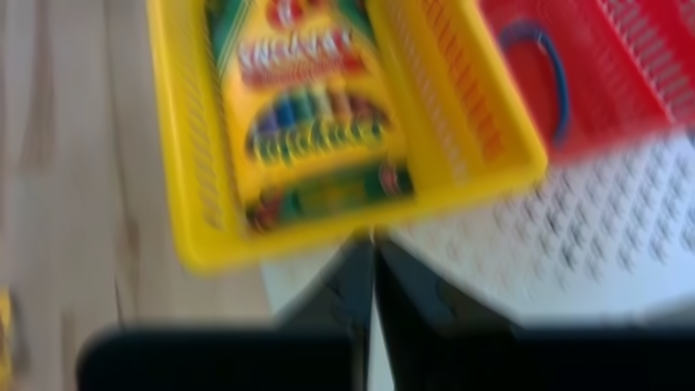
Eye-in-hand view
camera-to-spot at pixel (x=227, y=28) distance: 15.8 centimetres
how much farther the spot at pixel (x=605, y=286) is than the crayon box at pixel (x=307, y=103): 13.6 centimetres
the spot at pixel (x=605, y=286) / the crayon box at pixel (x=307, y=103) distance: 28.5 centimetres
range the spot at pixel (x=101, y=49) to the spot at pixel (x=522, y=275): 44.8 centimetres
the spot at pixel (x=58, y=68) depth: 34.4 centimetres
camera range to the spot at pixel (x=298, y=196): 14.0 centimetres
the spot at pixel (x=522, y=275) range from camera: 28.7 centimetres
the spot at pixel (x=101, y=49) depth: 35.1 centimetres
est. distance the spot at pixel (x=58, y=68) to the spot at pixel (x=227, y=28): 30.0 centimetres
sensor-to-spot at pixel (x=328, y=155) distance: 14.1 centimetres
